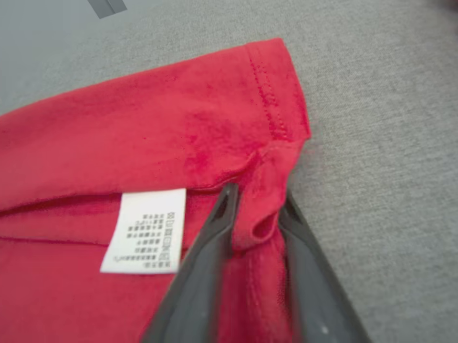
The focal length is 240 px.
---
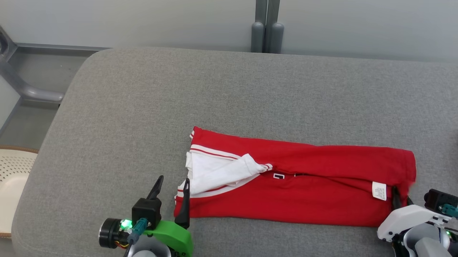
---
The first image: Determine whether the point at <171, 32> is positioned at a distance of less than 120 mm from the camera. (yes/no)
No.
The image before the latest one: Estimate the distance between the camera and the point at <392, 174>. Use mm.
It's 90 mm away.
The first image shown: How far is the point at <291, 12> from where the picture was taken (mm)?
About 166 mm.
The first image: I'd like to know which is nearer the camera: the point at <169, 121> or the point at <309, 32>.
I'd say the point at <169, 121>.
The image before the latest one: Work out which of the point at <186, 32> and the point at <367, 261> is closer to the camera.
the point at <367, 261>
